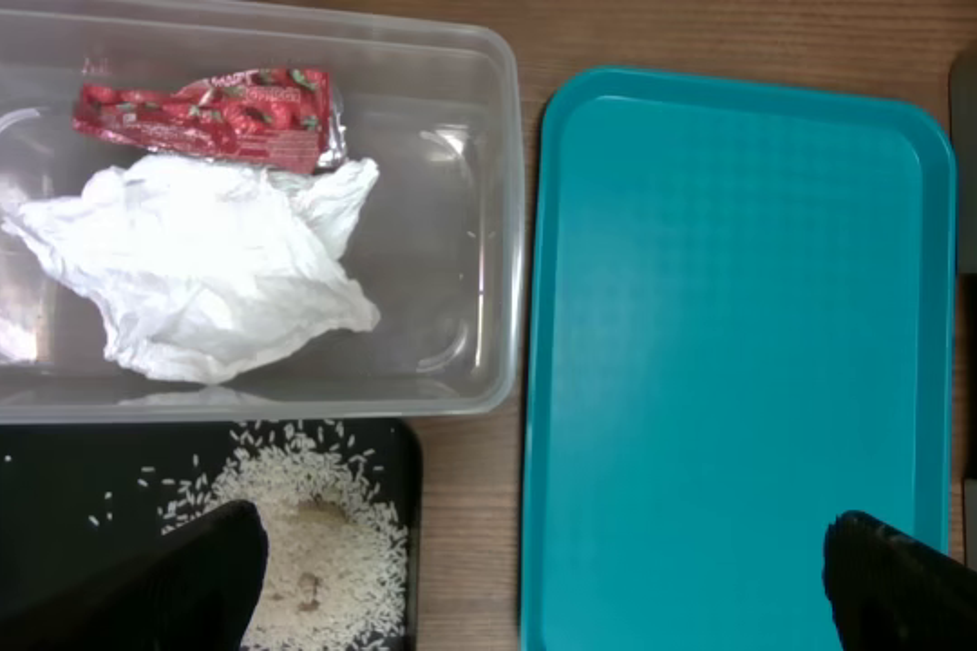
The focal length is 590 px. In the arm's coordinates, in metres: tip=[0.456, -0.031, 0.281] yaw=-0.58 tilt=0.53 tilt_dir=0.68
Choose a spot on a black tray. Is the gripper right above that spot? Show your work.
Black tray: at (37, 548)
Going straight down, the gripper lands at: (473, 416)
Error right in the image ≈ -0.242 m
Error up in the image ≈ -0.085 m
Image right, in the arm's axes = (cos(yaw), sin(yaw)) = (cos(-0.58), sin(-0.58)) = (0.836, -0.548)
Image up, in the arm's axes = (-sin(yaw), cos(yaw)) = (0.548, 0.836)
Move = error right × image right + error up × image up = -0.242 × (0.836, -0.548) + (-0.085) × (0.548, 0.836) = (-0.249, 0.062) m
Goal = tip + move = (0.456, -0.031) + (-0.249, 0.062) = (0.207, 0.031) m
Length of the move = √((-0.249)² + 0.062²) = 0.257 m
Lined up (within 0.02 m)? 0.257 ≥ 0.02, so no
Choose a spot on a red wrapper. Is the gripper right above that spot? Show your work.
Red wrapper: at (250, 116)
Going straight down, the gripper lands at: (473, 416)
Error right in the image ≈ -0.123 m
Error up in the image ≈ 0.160 m
Image right, in the arm's axes = (cos(yaw), sin(yaw)) = (cos(-0.58), sin(-0.58)) = (0.836, -0.548)
Image up, in the arm's axes = (-sin(yaw), cos(yaw)) = (0.548, 0.836)
Move = error right × image right + error up × image up = -0.123 × (0.836, -0.548) + 0.160 × (0.548, 0.836) = (-0.015, 0.201) m
Goal = tip + move = (0.456, -0.031) + (-0.015, 0.201) = (0.441, 0.170) m
Length of the move = √((-0.015)² + 0.201²) = 0.202 m
Lined up (within 0.02 m)? 0.202 ≥ 0.02, so no
